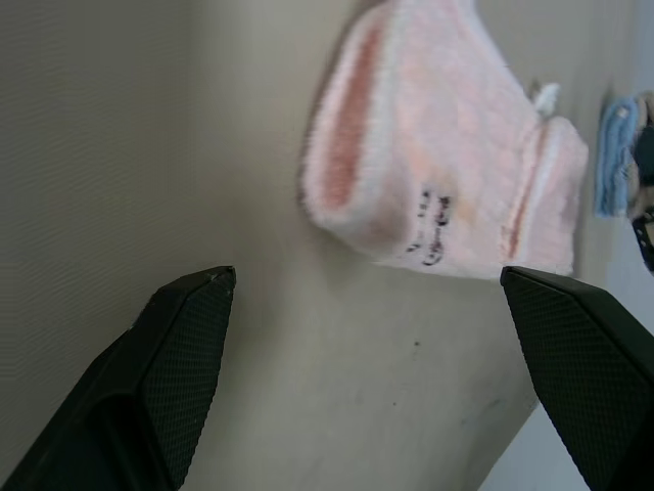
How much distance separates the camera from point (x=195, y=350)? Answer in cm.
Around 7.6 centimetres.
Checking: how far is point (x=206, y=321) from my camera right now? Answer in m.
Estimated at 0.082 metres.
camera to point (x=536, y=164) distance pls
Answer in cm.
I'd estimate 23.5 centimetres.
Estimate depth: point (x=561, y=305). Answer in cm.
It's about 7.7 centimetres away.
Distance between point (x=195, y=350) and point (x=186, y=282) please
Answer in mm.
Around 16 millimetres, point to point.
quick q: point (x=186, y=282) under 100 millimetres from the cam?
Yes.
